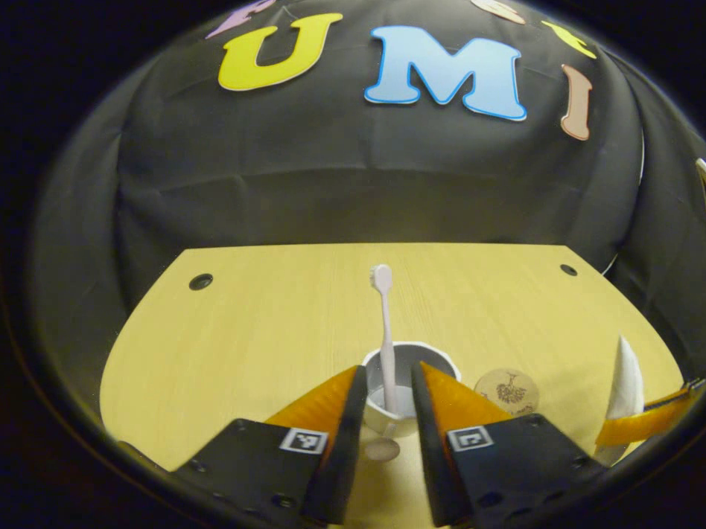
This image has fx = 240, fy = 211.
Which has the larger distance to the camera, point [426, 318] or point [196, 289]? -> Point [196, 289].
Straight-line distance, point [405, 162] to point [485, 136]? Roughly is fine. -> About 214mm apart.
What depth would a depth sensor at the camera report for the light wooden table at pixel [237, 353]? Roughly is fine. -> The light wooden table at pixel [237, 353] sits about 296mm away.
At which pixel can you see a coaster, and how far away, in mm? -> [508, 389], 220mm
